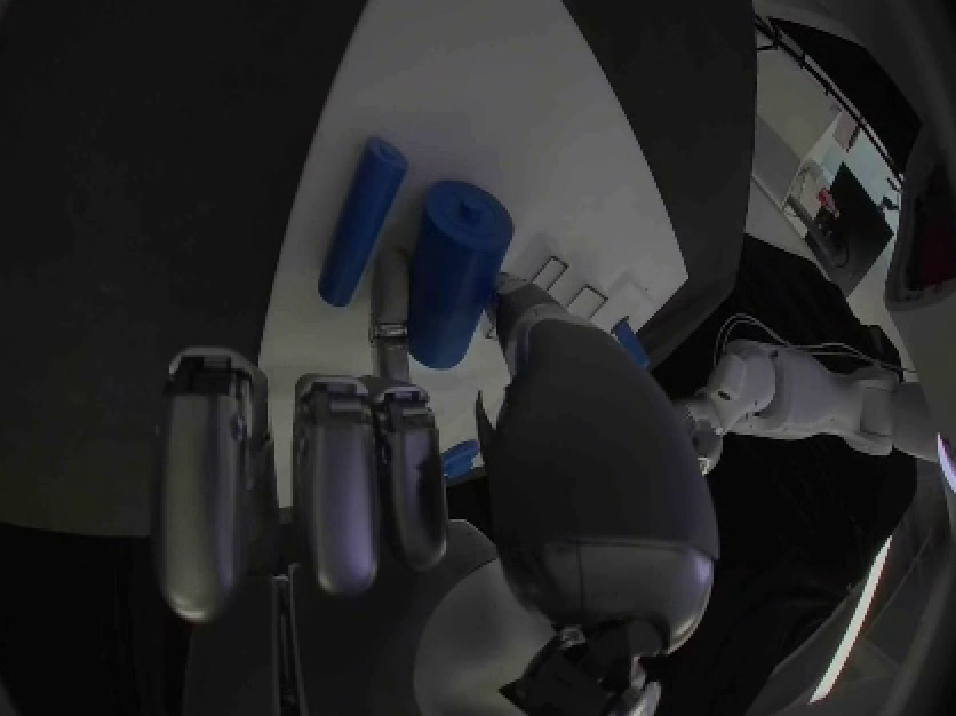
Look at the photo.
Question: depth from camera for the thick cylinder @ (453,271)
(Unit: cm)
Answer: 9.8 centimetres.

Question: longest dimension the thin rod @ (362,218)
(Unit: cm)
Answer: 4.9 centimetres.

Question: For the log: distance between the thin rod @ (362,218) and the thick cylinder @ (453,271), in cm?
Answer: 3.2 centimetres.

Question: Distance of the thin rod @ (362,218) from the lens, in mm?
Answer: 89 millimetres.

